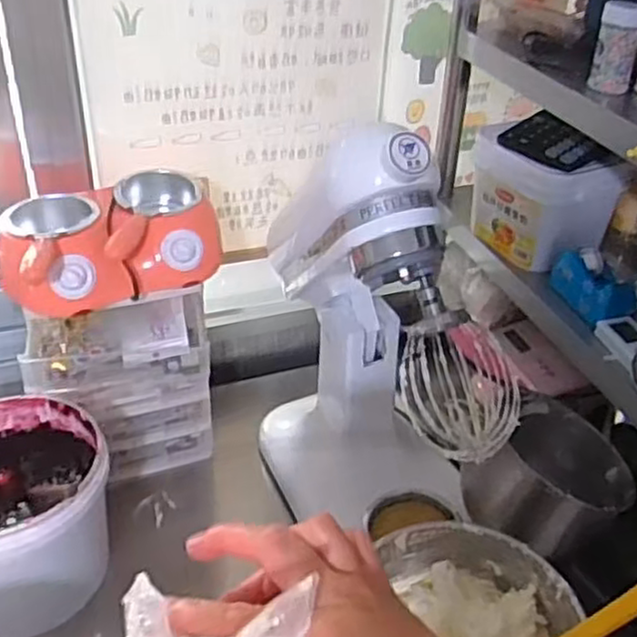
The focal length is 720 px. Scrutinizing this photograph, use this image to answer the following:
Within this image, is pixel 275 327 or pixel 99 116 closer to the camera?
pixel 99 116

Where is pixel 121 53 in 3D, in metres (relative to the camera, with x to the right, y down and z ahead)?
(-0.236, -0.321, 0.875)

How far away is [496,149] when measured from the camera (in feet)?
2.878

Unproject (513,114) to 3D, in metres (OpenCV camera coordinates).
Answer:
(0.299, -0.314, 1.061)

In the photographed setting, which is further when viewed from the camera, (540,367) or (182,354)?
(540,367)

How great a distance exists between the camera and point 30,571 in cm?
77.0

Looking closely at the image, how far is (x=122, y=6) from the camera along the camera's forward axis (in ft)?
2.771

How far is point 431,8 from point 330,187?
1.245ft

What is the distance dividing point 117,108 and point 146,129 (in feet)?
0.144

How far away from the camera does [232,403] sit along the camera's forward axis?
47.50 inches

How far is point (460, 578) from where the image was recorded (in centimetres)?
75.1

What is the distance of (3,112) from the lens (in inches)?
35.07

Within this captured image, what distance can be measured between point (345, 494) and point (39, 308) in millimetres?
441

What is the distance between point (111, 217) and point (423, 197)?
357 millimetres

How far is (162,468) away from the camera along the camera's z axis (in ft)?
3.386

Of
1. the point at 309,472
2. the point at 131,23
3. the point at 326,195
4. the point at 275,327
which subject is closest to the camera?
the point at 326,195

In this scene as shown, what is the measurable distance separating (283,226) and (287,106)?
173 millimetres

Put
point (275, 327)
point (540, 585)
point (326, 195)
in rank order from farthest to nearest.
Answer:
1. point (275, 327)
2. point (326, 195)
3. point (540, 585)

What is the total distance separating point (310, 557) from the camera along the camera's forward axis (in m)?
0.374

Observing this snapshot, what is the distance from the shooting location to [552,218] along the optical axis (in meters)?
0.843

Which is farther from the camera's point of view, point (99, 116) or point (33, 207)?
point (99, 116)

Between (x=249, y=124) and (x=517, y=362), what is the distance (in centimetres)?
50.2

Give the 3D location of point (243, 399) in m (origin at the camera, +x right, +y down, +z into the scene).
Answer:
(-0.119, 0.130, 1.211)
